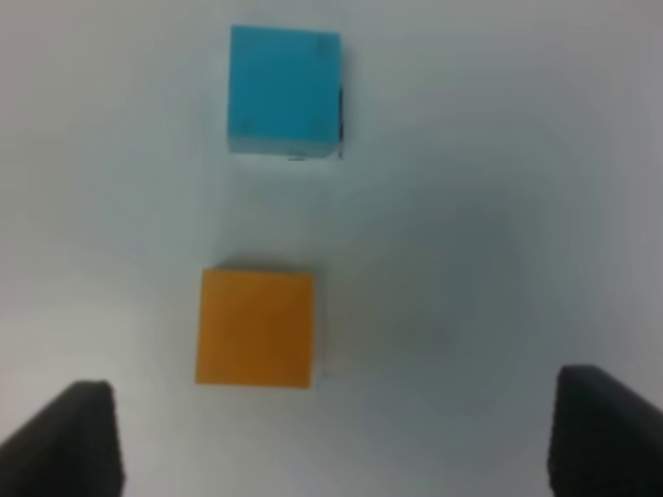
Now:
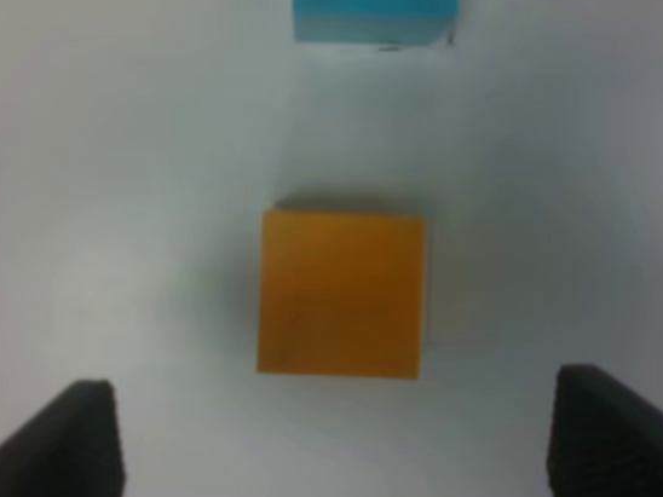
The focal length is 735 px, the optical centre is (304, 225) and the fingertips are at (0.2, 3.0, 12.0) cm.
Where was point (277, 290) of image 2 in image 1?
[211, 325]
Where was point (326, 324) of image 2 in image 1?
[245, 348]
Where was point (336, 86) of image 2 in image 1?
[258, 184]
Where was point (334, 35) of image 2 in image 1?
[257, 149]
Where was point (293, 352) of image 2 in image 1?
[221, 368]
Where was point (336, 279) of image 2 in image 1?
[253, 316]
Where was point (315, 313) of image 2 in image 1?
[237, 340]
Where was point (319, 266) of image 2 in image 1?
[241, 307]
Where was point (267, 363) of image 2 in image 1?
[202, 377]
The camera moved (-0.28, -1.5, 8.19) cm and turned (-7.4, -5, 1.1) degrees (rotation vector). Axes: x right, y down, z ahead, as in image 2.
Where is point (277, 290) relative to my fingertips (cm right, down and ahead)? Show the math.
In image 1: (211, 325)
Lens distortion: small
Corrected for the turn = (211, 325) rotated by (7.4, 5, -1.1) degrees = (277, 230)
Shift in y = 230 - 290 = -60 px
Pixels from centre = 230 - 225 = 5 px
Depth = (focal length * move down - pixels from centre * move ahead) / shift = (735 * (-1.5) - 5 * 8.19) / (-60) = (-1102.5 - 40.95) / (-60) = -1143.45 / (-60) = 19.1 cm
Right of the camera = (x - centre x) * depth / focal length = (277 - 304) * 19.1 / 735 = -0.7 cm
Down from the camera = (y - centre y) * depth / focal length = (290 - 225) * 19.1 / 735 = 1.7 cm
Offset = (right, down, depth) - fingertips = (-0.7, 1.7, 19.1) - (0.2, 3.0, 12.0) = (-0.9, -1.3, 7.1) cm
If I closed now, would that point be between the fingertips? no
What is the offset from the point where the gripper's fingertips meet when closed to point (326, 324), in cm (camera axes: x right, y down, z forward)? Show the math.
In image 1: (245, 348)
Lens distortion: small
Corrected for the turn = (245, 348) rotated by (7.4, 5, -1.1) degrees = (311, 252)
Shift in y = 252 - 324 = -72 px
Pixels from centre = 252 - 225 = 27 px
Depth = (focal length * move down - pixels from centre * move ahead) / shift = (735 * (-1.5) - 27 * 8.19) / (-72) = (-1102.5 - 221.13) / (-72) = -1323.63 / (-72) = 18.4 cm
Right of the camera = (x - centre x) * depth / focal length = (326 - 304) * 18.4 / 735 = 0.6 cm
Down from the camera = (y - centre y) * depth / focal length = (324 - 225) * 18.4 / 735 = 2.5 cm
Offset = (right, down, depth) - fingertips = (0.6, 2.5, 18.4) - (0.2, 3.0, 12.0) = (0.4, -0.5, 6.4) cm
If I closed now, would that point be between the fingertips? no
